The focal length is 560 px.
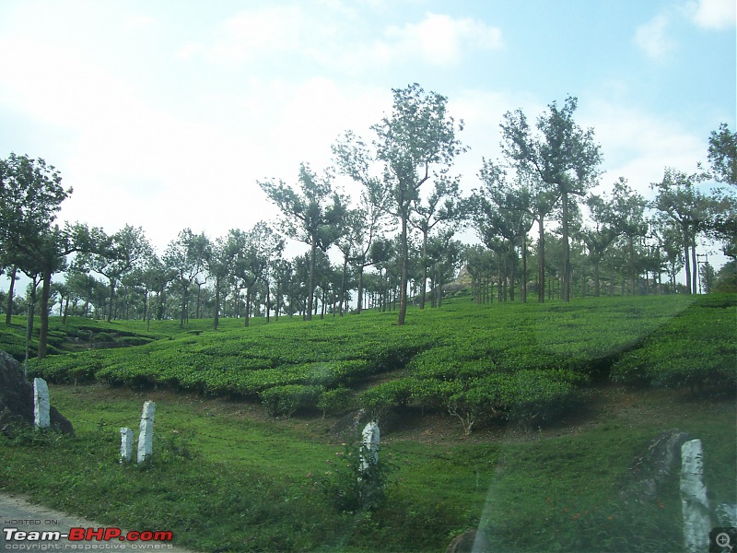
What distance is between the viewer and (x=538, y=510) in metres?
6.65

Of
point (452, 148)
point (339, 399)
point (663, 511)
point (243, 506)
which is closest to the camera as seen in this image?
point (663, 511)

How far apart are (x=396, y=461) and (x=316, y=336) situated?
1421 cm

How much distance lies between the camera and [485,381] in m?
12.1

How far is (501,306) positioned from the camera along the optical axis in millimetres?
35625

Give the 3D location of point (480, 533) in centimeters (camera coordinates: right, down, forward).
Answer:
(122, 280, 605)

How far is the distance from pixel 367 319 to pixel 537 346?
1945 centimetres

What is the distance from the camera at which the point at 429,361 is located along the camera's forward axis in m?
15.3

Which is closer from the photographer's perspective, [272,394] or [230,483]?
[230,483]

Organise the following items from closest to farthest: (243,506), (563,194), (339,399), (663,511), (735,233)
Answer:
(663,511) < (243,506) < (339,399) < (735,233) < (563,194)

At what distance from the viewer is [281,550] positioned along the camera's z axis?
6.23 meters

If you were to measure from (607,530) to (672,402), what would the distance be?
5.30 meters

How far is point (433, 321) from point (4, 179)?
22.3 m

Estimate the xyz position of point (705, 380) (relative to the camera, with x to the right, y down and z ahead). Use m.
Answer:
(5.99, 1.84, 9.88)

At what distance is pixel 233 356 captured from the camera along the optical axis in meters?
20.9

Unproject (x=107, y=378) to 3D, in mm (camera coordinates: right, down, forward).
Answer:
(-9730, 3793, 20688)

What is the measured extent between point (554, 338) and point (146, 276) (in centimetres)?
5888

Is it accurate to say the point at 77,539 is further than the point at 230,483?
No

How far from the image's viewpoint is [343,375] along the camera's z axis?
51.0 ft

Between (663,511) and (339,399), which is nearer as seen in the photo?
(663,511)

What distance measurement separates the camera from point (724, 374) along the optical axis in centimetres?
962

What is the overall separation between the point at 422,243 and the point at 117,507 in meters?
39.3

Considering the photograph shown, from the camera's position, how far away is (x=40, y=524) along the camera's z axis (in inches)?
272
